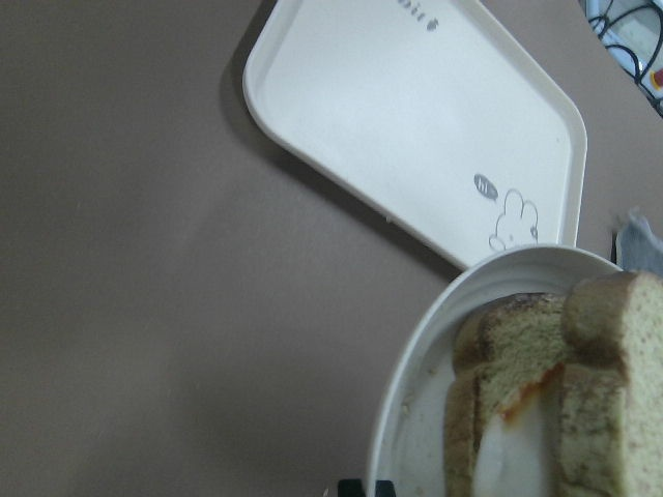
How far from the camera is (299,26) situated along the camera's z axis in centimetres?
30.8

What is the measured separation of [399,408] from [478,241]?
21.5cm

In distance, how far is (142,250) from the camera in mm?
232

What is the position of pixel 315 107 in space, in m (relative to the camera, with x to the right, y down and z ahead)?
(-0.010, -0.090, 0.300)

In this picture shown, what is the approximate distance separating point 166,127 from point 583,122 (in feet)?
1.384

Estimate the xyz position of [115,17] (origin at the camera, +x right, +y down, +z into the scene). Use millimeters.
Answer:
(-112, -121, 248)

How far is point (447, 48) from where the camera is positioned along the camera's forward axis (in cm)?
39.2

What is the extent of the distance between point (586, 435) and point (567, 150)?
397mm

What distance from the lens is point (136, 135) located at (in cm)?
24.2

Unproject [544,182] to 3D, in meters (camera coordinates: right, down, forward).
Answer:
(0.188, -0.061, 0.428)

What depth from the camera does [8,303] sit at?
0.653 feet

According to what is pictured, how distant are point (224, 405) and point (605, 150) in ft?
1.532

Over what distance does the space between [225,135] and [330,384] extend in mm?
151

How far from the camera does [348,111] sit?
0.315m

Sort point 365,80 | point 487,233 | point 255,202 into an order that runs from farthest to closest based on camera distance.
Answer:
1. point 487,233
2. point 365,80
3. point 255,202

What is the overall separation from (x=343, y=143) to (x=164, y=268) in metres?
0.137

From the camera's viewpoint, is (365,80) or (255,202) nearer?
(255,202)

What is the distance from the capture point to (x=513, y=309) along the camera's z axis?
0.166 m

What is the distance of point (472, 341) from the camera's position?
0.557ft

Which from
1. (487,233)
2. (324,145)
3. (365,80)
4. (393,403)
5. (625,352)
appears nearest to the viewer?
(625,352)

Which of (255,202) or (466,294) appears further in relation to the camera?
(255,202)

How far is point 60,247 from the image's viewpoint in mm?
213
